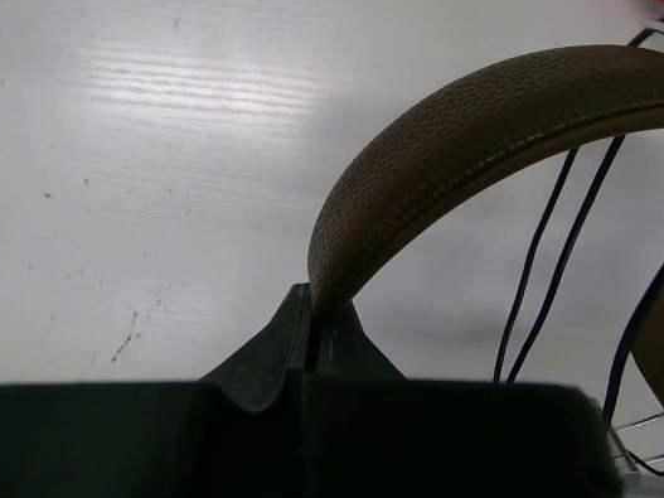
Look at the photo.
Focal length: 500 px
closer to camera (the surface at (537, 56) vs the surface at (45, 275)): The surface at (537, 56)
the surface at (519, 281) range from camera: 33 cm
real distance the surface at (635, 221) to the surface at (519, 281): 8 cm
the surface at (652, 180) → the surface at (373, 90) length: 19 cm
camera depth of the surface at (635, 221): 32 cm
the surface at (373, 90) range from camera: 30 cm
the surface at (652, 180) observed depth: 31 cm
